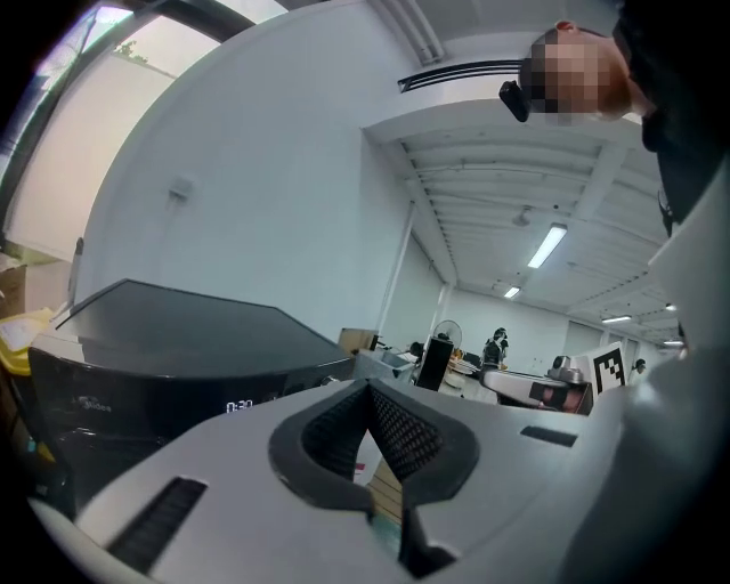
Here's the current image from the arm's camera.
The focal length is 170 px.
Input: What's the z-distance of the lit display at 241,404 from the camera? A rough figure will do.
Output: 19 centimetres.
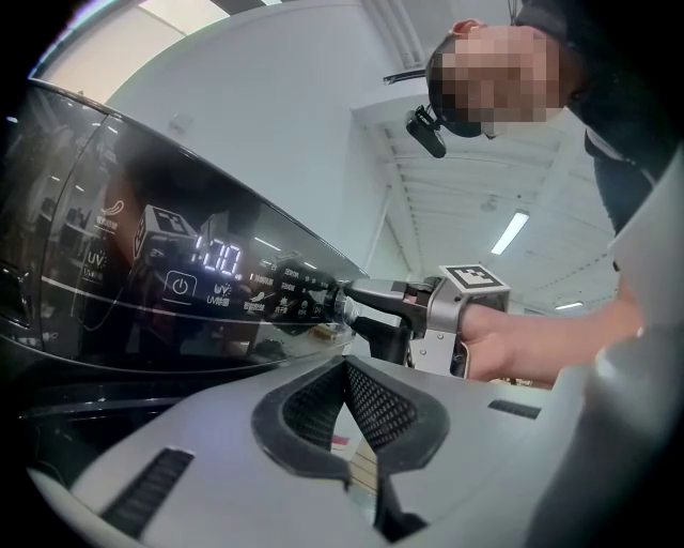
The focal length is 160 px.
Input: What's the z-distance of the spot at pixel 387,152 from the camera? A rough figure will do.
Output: 163 centimetres.
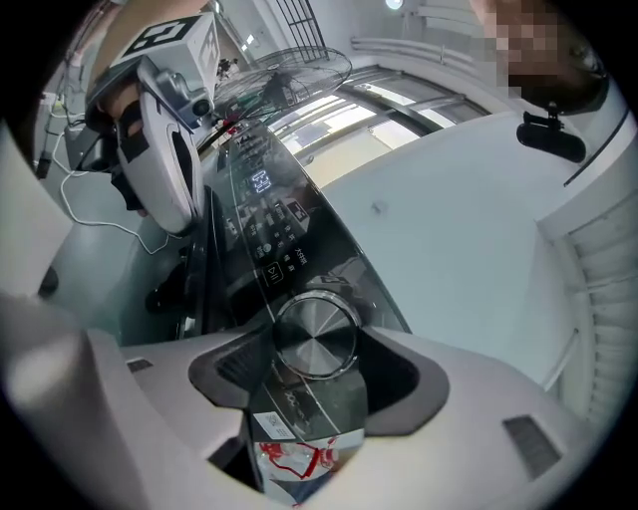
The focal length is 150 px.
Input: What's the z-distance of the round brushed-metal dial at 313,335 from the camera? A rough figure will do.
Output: 9 centimetres.
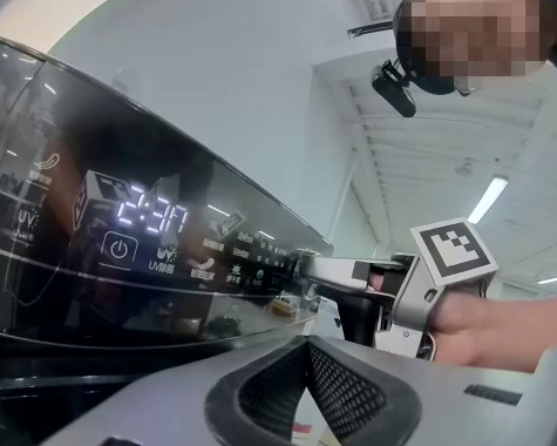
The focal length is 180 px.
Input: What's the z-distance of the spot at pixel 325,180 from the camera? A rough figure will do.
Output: 174 centimetres.
